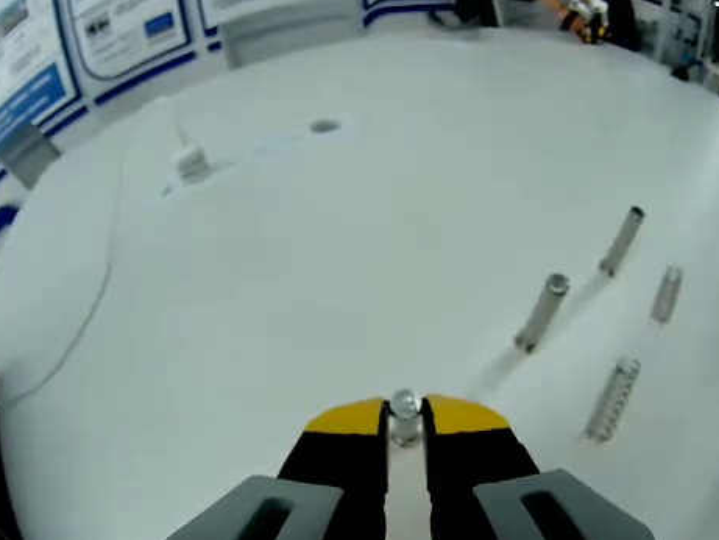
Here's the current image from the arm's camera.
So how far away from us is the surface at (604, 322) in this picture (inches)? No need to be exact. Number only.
7
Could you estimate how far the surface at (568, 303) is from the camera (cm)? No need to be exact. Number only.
19
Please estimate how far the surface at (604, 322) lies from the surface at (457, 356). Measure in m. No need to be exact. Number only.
0.10
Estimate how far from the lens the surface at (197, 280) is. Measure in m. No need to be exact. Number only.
0.24
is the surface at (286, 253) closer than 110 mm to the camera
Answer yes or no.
No.
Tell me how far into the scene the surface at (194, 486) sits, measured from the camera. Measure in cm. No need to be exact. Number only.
14
